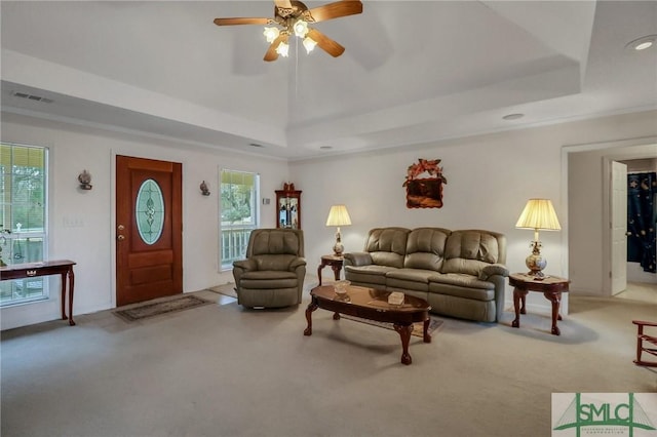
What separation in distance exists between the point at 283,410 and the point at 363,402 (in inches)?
21.2

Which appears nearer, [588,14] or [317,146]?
[588,14]

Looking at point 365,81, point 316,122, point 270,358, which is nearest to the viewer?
point 270,358

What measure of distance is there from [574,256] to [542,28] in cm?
391

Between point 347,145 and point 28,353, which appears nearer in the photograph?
point 28,353

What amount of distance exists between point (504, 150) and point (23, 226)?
20.0 ft

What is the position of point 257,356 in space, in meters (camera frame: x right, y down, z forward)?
(-0.64, 1.23, 2.84)

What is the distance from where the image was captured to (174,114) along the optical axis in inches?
155

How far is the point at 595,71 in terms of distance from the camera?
2.71m

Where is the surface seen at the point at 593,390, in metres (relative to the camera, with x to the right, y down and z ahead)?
(1.90, 1.23, 2.28)

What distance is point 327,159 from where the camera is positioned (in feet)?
20.5

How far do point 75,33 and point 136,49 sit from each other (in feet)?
1.59

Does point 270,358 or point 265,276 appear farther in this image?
point 265,276

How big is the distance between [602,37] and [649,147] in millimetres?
3160

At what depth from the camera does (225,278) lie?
5.70 m

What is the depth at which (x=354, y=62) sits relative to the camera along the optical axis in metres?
3.89

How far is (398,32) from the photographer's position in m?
3.39

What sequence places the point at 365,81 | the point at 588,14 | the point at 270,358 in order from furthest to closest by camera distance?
the point at 365,81 > the point at 270,358 > the point at 588,14

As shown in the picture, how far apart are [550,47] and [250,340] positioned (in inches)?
155

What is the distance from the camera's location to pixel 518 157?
14.0 feet

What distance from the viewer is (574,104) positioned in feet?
11.3

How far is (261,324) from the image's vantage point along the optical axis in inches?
143

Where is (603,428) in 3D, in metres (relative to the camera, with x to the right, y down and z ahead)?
(1.66, 1.27, 1.92)
